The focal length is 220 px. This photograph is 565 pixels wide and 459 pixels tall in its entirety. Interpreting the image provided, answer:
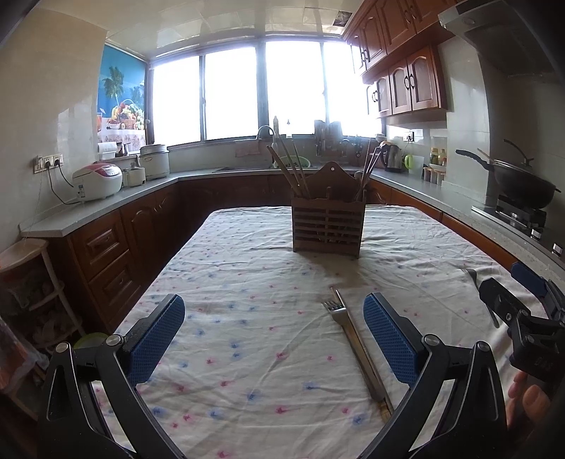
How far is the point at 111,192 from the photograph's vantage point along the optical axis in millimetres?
1024

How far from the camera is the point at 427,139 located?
4.163ft

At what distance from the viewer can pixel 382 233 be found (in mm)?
523

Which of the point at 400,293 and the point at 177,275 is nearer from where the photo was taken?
the point at 400,293

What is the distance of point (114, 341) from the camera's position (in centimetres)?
6.0

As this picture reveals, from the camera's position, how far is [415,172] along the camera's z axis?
127.0 centimetres

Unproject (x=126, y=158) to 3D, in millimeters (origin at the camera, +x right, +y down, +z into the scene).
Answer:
(-1287, -653, 1548)

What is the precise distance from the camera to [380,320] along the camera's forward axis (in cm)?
8.8

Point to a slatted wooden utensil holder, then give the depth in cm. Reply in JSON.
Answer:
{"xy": [327, 226], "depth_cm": 42.1}

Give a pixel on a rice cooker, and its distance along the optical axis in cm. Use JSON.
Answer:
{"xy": [97, 180], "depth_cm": 91.2}

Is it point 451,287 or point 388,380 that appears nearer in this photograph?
point 388,380

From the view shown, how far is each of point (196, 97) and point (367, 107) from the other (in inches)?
71.27

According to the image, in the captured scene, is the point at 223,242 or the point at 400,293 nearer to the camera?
the point at 400,293

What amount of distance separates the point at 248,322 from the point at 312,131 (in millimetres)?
2194

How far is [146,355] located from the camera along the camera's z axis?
2.58 inches

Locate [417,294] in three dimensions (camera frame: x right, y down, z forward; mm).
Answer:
(241, 104, 290)

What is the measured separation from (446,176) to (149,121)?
281.7 cm

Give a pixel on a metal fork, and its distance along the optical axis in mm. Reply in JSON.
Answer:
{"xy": [348, 334], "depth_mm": 237}

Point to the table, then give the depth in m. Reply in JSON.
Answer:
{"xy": [247, 282], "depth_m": 0.358}

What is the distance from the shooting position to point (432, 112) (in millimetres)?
923

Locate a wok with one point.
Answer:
(523, 184)

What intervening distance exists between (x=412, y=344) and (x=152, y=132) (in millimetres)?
2760
